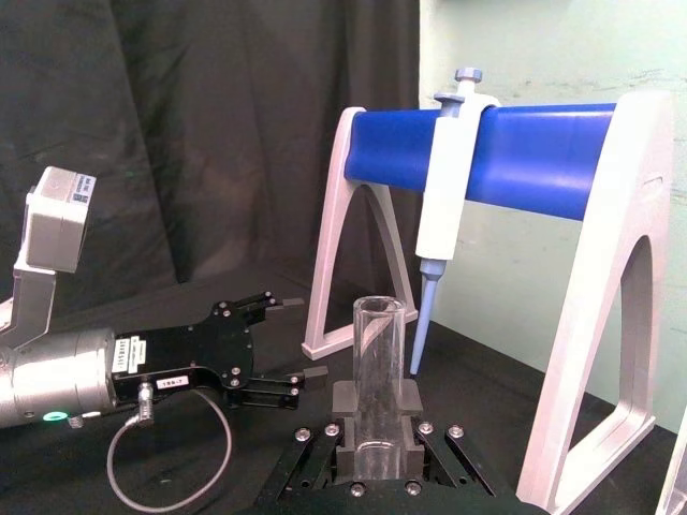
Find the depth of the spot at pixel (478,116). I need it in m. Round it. 0.30
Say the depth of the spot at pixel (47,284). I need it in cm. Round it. 23
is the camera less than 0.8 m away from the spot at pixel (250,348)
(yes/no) Yes.
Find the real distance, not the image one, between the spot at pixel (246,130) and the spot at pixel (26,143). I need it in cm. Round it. 31
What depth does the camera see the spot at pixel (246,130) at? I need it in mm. 719
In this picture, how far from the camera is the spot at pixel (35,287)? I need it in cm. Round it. 23
